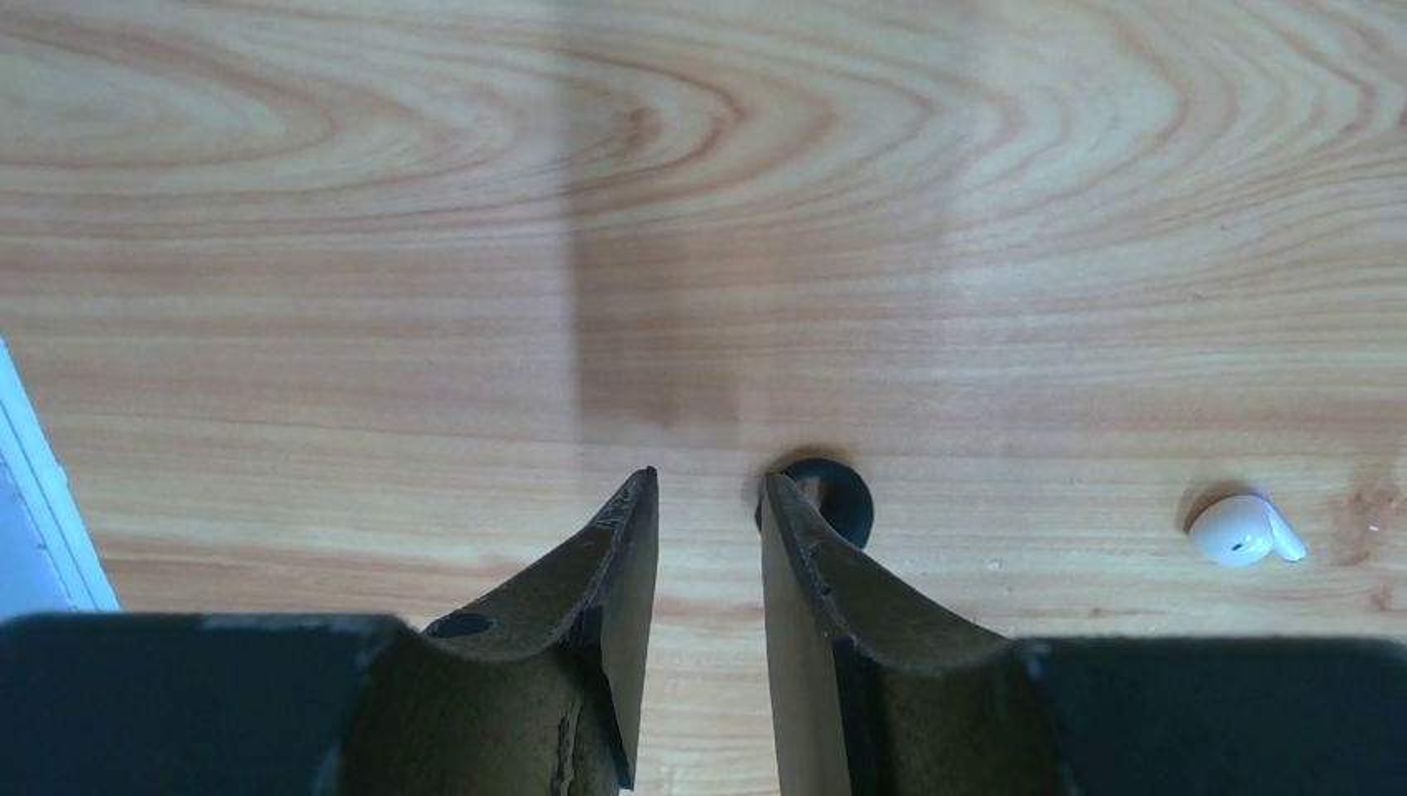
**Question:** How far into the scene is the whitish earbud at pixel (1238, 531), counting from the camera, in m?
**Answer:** From the lens, the whitish earbud at pixel (1238, 531) is about 0.167 metres away.

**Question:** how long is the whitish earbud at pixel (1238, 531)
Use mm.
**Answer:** In real life, the whitish earbud at pixel (1238, 531) is about 24 millimetres long.

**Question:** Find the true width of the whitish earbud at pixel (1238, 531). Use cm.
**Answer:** Measured across, the whitish earbud at pixel (1238, 531) comes to 1.6 centimetres.

